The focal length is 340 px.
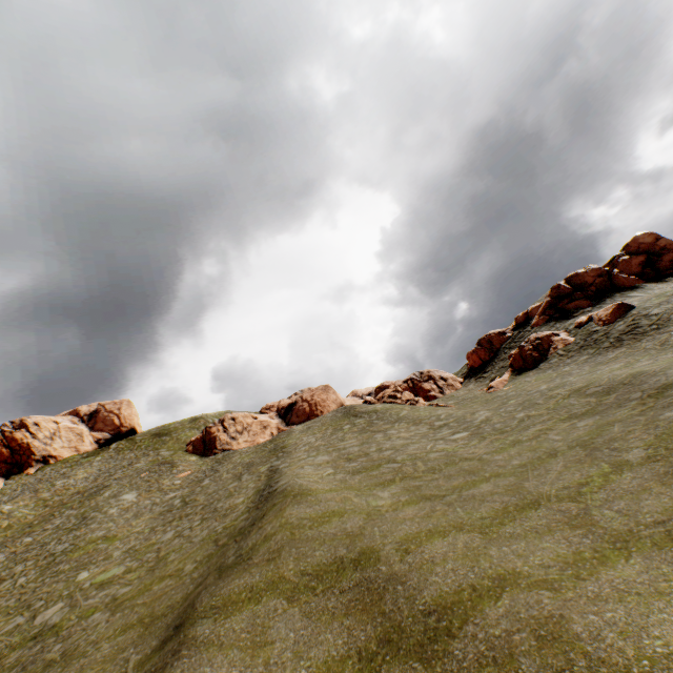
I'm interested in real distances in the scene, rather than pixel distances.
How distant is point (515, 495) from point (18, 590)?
29.8 meters

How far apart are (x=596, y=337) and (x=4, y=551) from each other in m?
53.8

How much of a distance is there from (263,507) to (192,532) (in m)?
6.56

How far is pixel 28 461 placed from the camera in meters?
57.4

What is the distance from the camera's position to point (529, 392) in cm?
2670

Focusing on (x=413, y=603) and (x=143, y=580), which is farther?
(x=143, y=580)

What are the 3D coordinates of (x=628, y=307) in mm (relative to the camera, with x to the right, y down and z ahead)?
(25826, -2559, 29781)

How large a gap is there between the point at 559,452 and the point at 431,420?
1522 centimetres

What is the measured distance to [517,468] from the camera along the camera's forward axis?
14156 mm

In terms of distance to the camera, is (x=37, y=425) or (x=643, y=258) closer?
(x=643, y=258)

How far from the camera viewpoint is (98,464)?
53812mm

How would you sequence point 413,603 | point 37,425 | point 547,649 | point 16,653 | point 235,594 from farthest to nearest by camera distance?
point 37,425
point 16,653
point 235,594
point 413,603
point 547,649

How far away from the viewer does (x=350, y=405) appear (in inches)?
1793

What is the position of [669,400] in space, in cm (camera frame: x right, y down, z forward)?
(1373, 262, 1388)

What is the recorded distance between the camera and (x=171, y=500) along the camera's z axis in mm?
31516

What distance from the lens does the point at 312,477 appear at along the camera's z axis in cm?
1991

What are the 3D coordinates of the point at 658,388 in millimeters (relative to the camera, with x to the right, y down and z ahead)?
(14719, 2377, 15367)

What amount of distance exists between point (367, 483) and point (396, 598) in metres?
9.19

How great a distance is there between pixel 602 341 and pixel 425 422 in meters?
16.6

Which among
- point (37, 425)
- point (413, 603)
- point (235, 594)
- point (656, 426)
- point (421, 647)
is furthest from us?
point (37, 425)

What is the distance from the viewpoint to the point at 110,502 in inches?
1312

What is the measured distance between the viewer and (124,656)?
1100cm

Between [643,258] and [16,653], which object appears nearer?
[16,653]
